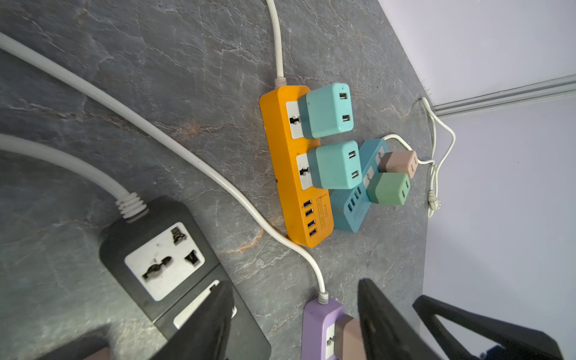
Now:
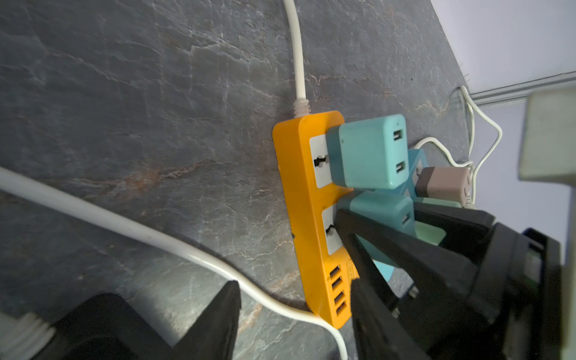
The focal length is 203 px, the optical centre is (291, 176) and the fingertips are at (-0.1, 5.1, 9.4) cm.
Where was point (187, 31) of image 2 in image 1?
[220, 39]
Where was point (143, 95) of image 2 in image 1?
[193, 76]
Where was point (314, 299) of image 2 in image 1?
[293, 229]
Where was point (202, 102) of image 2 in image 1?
[227, 85]
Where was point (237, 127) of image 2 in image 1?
[248, 105]
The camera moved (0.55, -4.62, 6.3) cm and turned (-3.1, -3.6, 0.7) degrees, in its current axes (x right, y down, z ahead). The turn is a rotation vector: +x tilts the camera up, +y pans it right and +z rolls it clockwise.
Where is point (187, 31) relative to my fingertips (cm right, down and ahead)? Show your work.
Match in image 1: (220, 39)
Lens distortion: small
With the camera's turn undone = (220, 39) rotated by (3.1, 3.6, -0.7) degrees = (230, 26)
Shift in x = 230 - 187 = 43 px
Pixels from centre = 230 - 291 = -61 px
Depth = (focal length * move right - pixels from centre * move ahead) / shift = (203 * 0.55 - (-61) * 6.3) / 43 = (111.65 - (-384.3)) / 43 = 495.95 / 43 = 11.5 cm
Right of the camera: about -5.9 cm
Down from the camera: about -7.8 cm
From the fingertips = (right, down, depth) - fingertips = (-5.9, -7.8, 11.5) - (-0.1, 5.1, 9.4) = (-5.8, -12.9, 2.1) cm
If I closed now, would that point be between the fingertips? no
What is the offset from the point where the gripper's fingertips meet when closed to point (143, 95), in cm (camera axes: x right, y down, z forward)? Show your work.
Match in image 1: (193, 76)
Lens distortion: small
With the camera's turn undone = (193, 76) rotated by (3.1, 3.6, -0.7) degrees = (205, 66)
Shift in x = 205 - 143 = 62 px
Pixels from centre = 205 - 291 = -86 px
Depth = (focal length * move right - pixels from centre * move ahead) / shift = (203 * 0.55 - (-86) * 6.3) / 62 = (111.65 - (-541.8)) / 62 = 653.45 / 62 = 10.5 cm
Right of the camera: about -7.7 cm
Down from the camera: about -4.0 cm
From the fingertips = (right, down, depth) - fingertips = (-7.7, -4.0, 10.5) - (-0.1, 5.1, 9.4) = (-7.6, -9.1, 1.1) cm
If I closed now, would that point be between the fingertips? no
